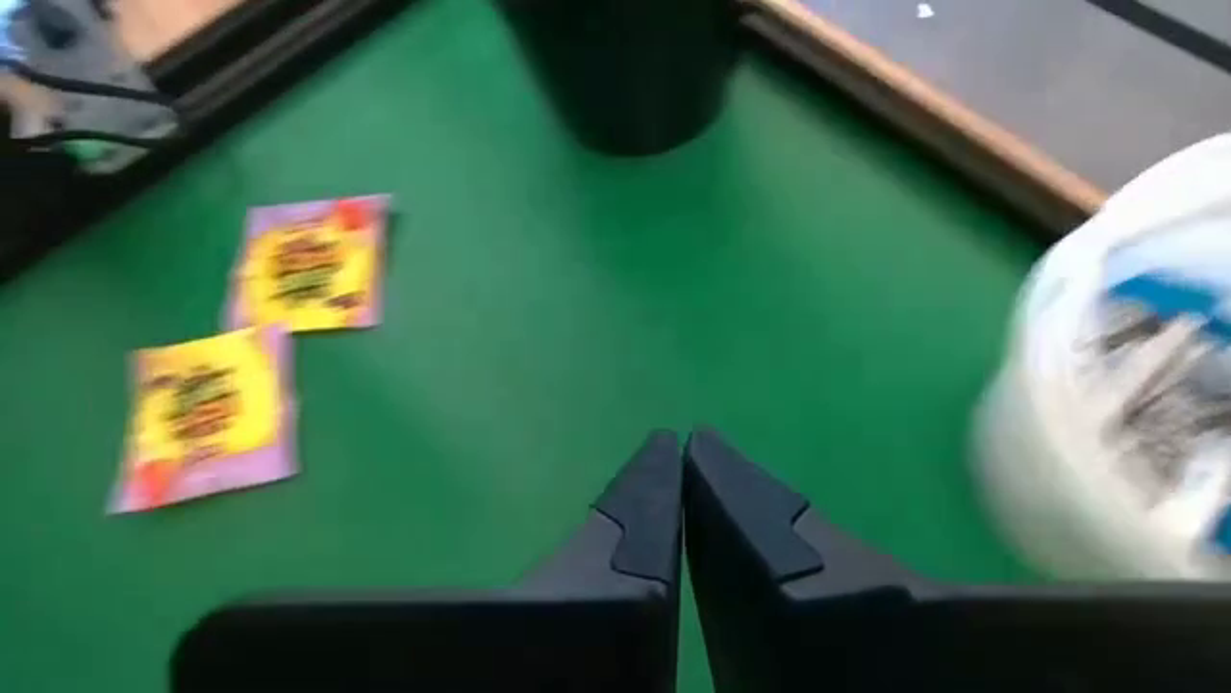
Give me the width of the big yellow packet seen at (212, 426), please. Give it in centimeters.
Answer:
8.6 cm.
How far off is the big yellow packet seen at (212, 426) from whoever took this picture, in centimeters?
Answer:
30.3 cm.
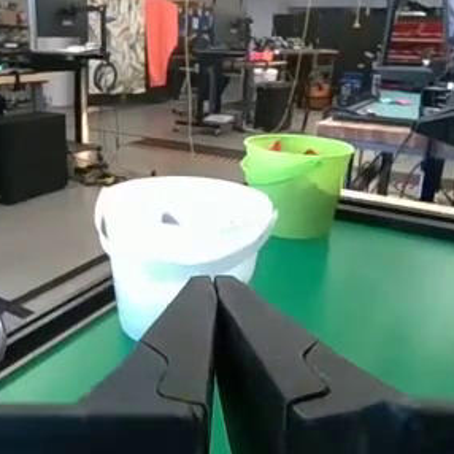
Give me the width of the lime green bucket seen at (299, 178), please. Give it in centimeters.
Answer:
12.0 cm.
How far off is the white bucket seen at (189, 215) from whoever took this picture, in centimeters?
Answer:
51.2 cm.
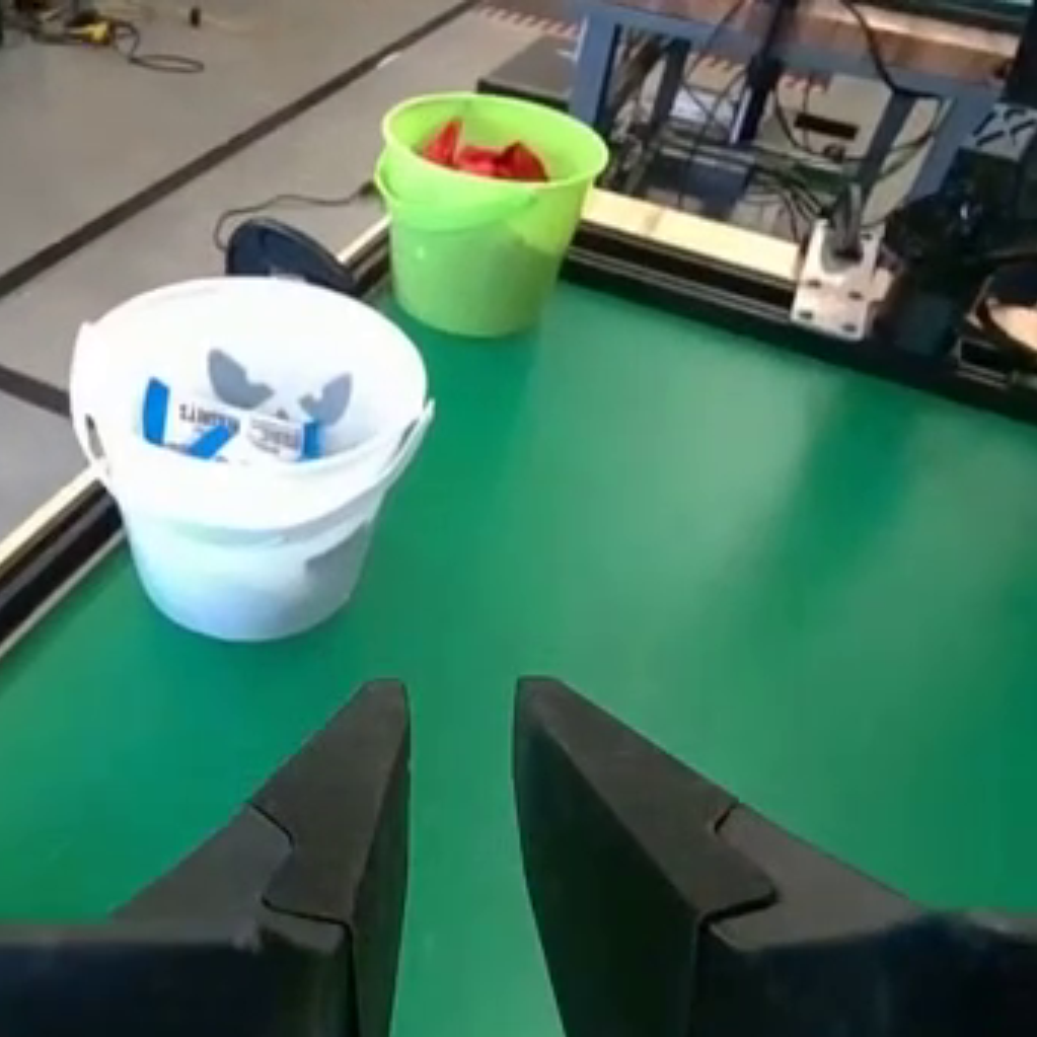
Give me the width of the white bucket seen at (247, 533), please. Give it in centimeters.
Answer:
14.2 cm.
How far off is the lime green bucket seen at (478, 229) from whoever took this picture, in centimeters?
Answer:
60.6 cm.
